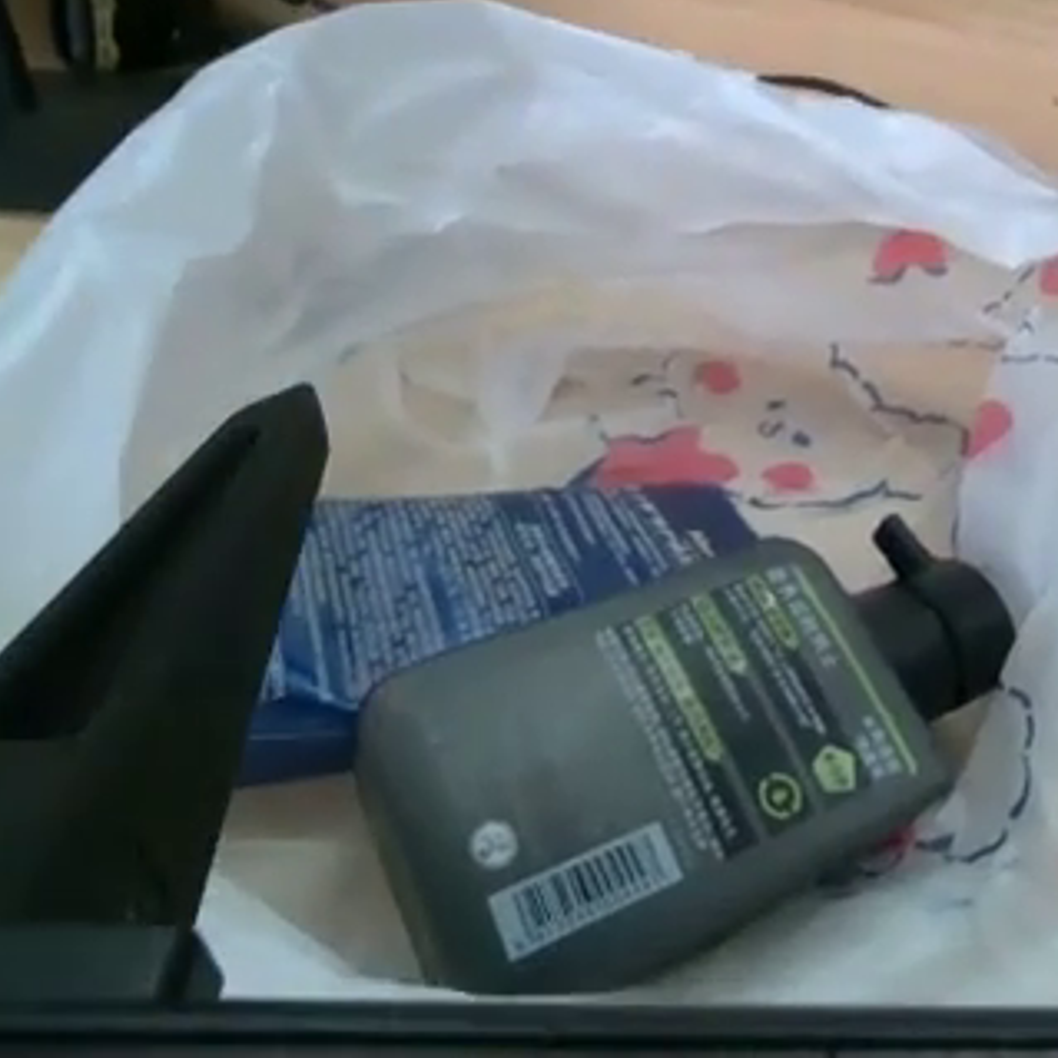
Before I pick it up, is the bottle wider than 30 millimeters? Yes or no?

yes

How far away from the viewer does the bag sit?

366 millimeters

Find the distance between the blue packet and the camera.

250 millimeters

